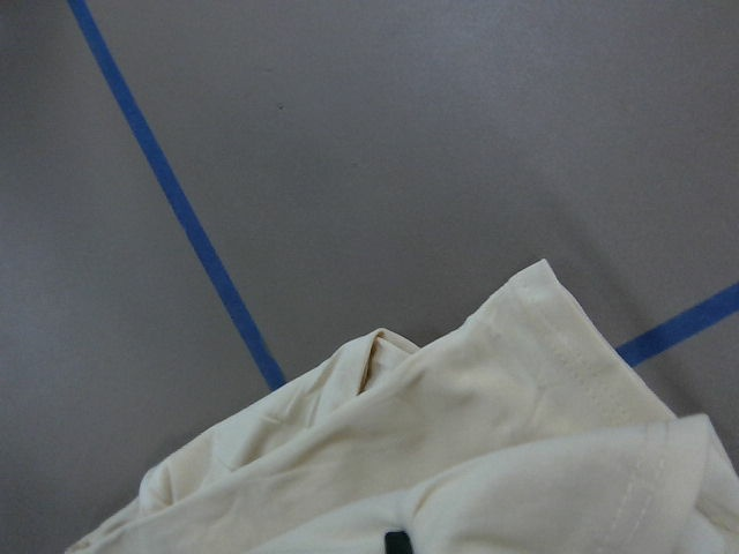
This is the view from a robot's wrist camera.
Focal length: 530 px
how far behind pixel (365, 158), depth-wise, is pixel (66, 115) in inches? A rough figure will do. Tell me briefly. -> Compared with pixel (365, 158), pixel (66, 115) is farther from the lens by 2 in.
Let me know the depth of pixel (131, 277). In inches, please. A rough figure will do. Tell me briefly. -> Pixel (131, 277) appears at a camera distance of 11 in.
Measure the straight-line distance from pixel (66, 115) to pixel (139, 419). In inches, please. A rough figure will do. Tell me briefly. -> The 3D distance between pixel (66, 115) and pixel (139, 419) comes to 7 in.
Pixel (38, 507) closer than 30 in to the lens? Return a boolean. -> True
Using depth, how far is pixel (131, 277) from pixel (365, 158) in inches? A rough figure will do. Tell me briefly. -> A straight line from pixel (131, 277) to pixel (365, 158) would be 6 in long.
